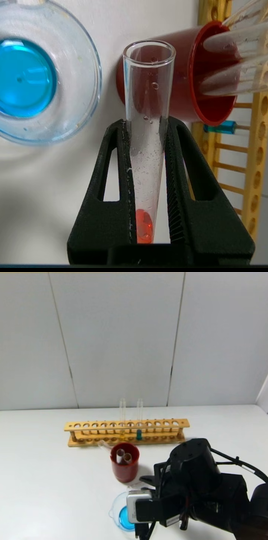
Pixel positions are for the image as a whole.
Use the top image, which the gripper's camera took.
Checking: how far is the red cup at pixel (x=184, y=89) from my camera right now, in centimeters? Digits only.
17.7

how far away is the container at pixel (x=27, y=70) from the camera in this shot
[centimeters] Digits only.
17.6

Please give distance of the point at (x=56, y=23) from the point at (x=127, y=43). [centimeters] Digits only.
7.8

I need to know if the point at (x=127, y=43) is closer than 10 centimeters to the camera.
No.

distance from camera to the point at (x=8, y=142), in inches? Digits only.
6.8

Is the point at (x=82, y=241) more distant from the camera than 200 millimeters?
No.

